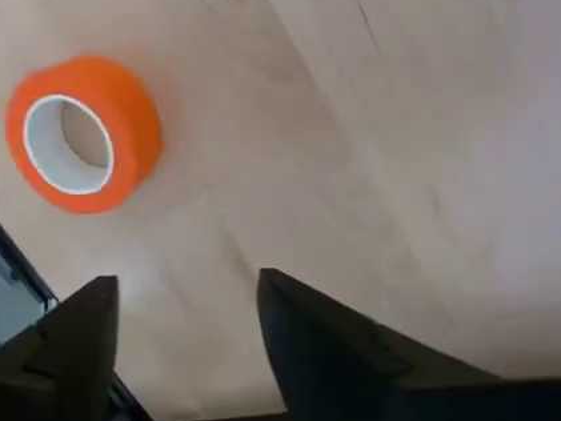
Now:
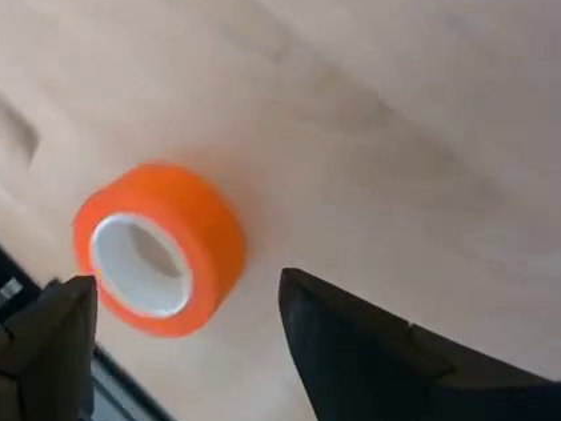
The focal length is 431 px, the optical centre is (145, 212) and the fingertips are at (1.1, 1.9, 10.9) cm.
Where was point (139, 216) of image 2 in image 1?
[78, 103]
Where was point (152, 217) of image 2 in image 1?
[92, 106]
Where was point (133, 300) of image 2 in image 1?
[51, 176]
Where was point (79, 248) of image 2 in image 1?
[10, 122]
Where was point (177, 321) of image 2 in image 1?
[93, 200]
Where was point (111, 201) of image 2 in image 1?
[53, 83]
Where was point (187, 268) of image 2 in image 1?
[111, 154]
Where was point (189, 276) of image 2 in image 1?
[112, 161]
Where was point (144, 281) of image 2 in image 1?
[62, 159]
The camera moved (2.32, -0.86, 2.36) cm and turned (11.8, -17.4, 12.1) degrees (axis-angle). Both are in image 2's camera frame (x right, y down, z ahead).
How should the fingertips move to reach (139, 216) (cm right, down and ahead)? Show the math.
Match in image 1: (78, 103)
Lens distortion: small
Corrected for the turn = (78, 103) rotated by (-11.8, 17.4, -12.1) degrees = (198, 197)
Shift in x = 198 − 139 = 59 px
Pixels from centre = 198 − 145 = 53 px
Depth = (focal length × move right − pixels from centre × move ahead) / shift = (431 × 2.32 − 53 × 2.36) / 59 = (999.92 − 125.08) / 59 = 874.84 / 59 = 14.8 cm
Right of the camera = (x − centre x) × depth / focal length = (139 − 145) × 14.8 / 431 = -0.2 cm
Down from the camera = (y − centre y) × depth / focal length = (216 − 212) × 14.8 / 431 = 0.1 cm
Offset = (right, down, depth) − fingertips = (-0.2, 0.1, 14.8) − (1.1, 1.9, 10.9) = (-1.3, -1.8, 3.9) cm
Between the fingers? no
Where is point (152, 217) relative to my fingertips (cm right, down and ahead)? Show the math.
Match in image 1: (92, 106)
Lens distortion: small
Corrected for the turn = (92, 106) rotated by (-11.8, 17.4, -12.1) degrees = (212, 196)
Shift in x = 212 − 152 = 60 px
Pixels from centre = 212 − 145 = 67 px
Depth = (focal length × move right − pixels from centre × move ahead) / shift = (431 × 2.32 − 67 × 2.36) / 60 = (999.92 − 158.12) / 60 = 841.8 / 60 = 14.0 cm
Right of the camera = (x − centre x) × depth / focal length = (152 − 145) × 14.0 / 431 = 0.2 cm
Down from the camera = (y − centre y) × depth / focal length = (217 − 212) × 14.0 / 431 = 0.2 cm
Offset = (right, down, depth) − fingertips = (0.2, 0.2, 14.0) − (1.1, 1.9, 10.9) = (-0.9, -1.7, 3.1) cm
Between the fingers? no
